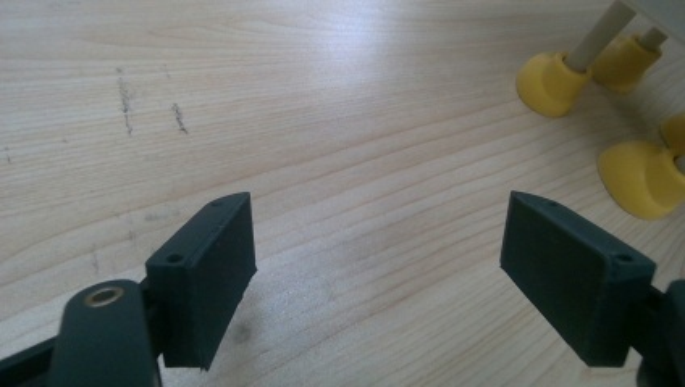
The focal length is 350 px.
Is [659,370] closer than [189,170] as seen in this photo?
Yes

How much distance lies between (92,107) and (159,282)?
0.438 ft

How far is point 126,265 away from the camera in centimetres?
12.7

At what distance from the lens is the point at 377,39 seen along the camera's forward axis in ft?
0.74

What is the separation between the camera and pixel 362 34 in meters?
0.23

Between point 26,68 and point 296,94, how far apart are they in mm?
124

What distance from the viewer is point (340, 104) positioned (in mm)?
190

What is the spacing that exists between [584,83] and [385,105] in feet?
0.40

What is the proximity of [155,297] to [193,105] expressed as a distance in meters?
0.13

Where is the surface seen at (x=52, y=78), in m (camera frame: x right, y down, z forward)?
(-0.135, -0.054, 0.161)

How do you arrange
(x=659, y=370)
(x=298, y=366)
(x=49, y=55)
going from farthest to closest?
(x=49, y=55) → (x=298, y=366) → (x=659, y=370)

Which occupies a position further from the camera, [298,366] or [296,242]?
[296,242]

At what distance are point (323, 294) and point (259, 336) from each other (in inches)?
1.10

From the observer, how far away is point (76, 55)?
0.17m

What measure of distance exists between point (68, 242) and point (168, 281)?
92 mm

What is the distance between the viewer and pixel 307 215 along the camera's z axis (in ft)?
0.50

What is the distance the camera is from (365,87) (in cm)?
20.1

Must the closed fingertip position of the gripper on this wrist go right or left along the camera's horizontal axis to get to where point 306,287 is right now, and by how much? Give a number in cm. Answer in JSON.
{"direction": "left", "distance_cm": 2.4}

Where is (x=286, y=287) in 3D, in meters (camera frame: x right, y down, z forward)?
(-0.022, 0.037, 0.135)

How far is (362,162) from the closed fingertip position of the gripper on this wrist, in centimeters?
6.4

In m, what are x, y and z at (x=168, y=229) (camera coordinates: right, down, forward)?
(-0.069, 0.014, 0.137)

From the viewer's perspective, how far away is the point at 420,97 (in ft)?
0.68

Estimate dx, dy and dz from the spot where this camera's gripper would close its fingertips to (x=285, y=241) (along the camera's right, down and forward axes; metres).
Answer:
(-0.034, 0.012, 0.031)

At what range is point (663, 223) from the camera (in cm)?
19.3

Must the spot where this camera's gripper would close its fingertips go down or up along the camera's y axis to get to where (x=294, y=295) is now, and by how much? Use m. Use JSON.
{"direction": "down", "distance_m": 0.032}

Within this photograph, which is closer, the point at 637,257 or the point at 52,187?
the point at 637,257

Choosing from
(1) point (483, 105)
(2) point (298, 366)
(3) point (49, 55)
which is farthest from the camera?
(1) point (483, 105)
